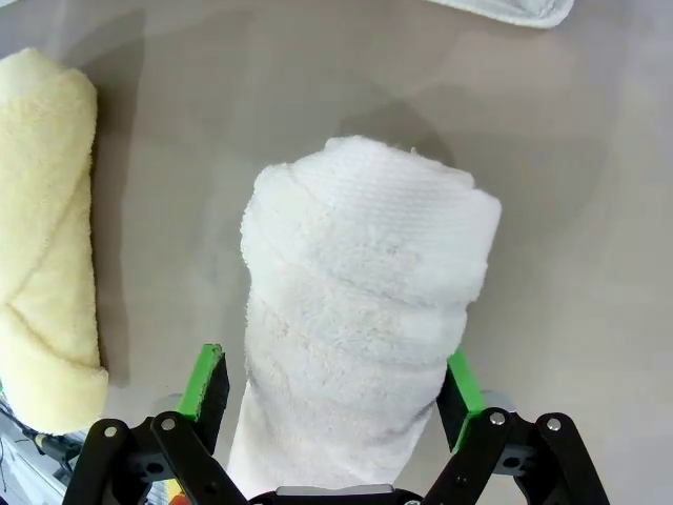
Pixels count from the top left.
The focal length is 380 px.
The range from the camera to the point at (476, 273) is 10.1 cm.
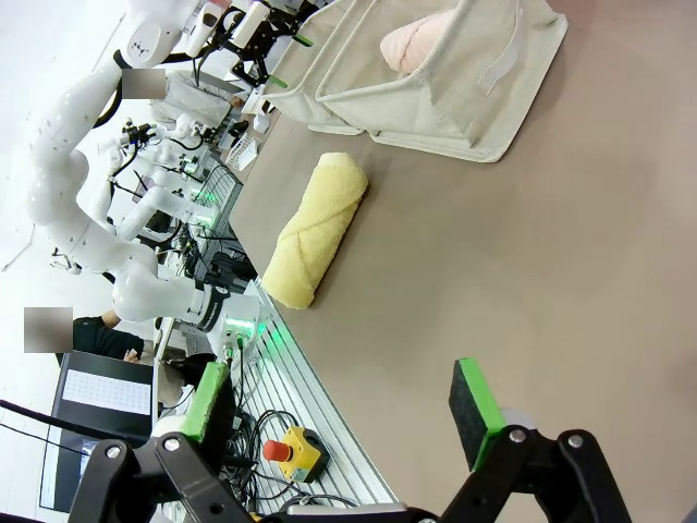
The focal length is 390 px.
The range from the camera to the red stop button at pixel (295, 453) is 62.5 cm.
